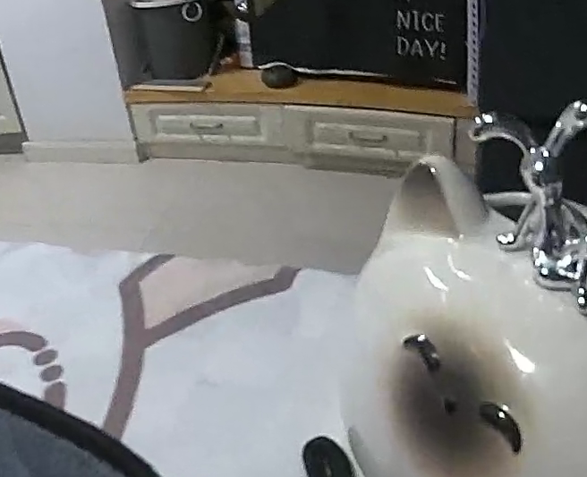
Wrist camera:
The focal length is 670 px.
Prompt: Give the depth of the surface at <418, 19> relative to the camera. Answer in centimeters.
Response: Approximately 175.7 cm.

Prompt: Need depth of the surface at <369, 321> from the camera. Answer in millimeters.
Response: Maybe 234 mm.

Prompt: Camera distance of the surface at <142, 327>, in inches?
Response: Estimated at 13.5 in.

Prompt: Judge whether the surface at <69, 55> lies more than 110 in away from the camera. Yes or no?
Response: no

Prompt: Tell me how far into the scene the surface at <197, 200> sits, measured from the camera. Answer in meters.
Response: Its depth is about 1.928 m.

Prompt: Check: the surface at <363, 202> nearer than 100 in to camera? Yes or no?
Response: yes

